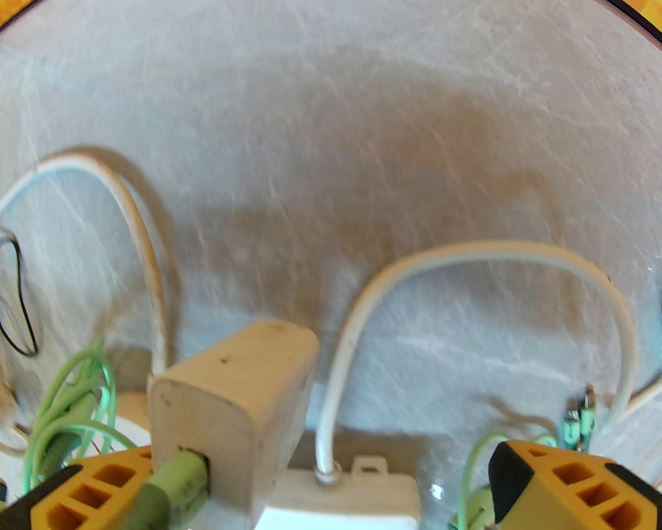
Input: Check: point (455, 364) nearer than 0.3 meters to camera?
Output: yes
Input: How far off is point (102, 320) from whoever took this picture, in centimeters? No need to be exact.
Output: 15 centimeters
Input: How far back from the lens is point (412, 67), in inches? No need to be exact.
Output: 5 inches
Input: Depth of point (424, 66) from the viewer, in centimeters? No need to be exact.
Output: 13 centimeters
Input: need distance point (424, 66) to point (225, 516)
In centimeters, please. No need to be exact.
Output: 18 centimeters
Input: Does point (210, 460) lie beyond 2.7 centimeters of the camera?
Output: yes
